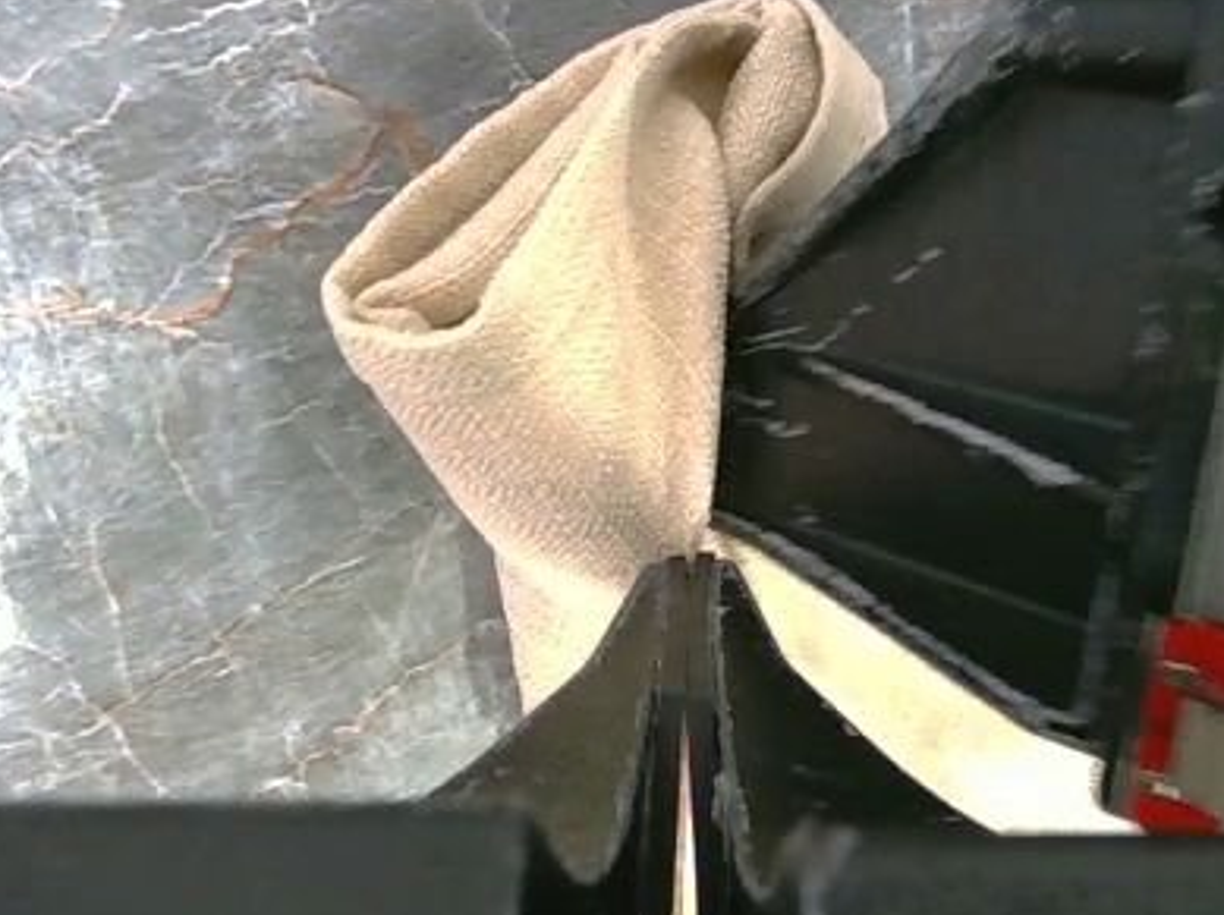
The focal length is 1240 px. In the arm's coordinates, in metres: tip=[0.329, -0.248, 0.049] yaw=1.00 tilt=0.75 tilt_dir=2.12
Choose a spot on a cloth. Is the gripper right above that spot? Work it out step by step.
Cloth: at (530, 306)
Spot straight below the gripper: (596, 511)
Error right in the image ≈ -0.016 m
Error up in the image ≈ 0.034 m
Image right, in the arm's axes = (cos(yaw), sin(yaw)) = (cos(1.00), sin(1.00)) = (0.540, 0.841)
Image up, in the arm's axes = (-sin(yaw), cos(yaw)) = (-0.841, 0.540)
Move = error right · image right + error up · image up = -0.016 · (0.540, 0.841) + 0.034 · (-0.841, 0.540) = (-0.037, 0.005) m
New position = tip + move = (0.329, -0.248) + (-0.037, 0.005) = (0.292, -0.243) m
Length of the move = √((-0.037)² + 0.005²) = 0.037 m
Lined up (within 0.02 m)? 0.037 ≥ 0.02, so no
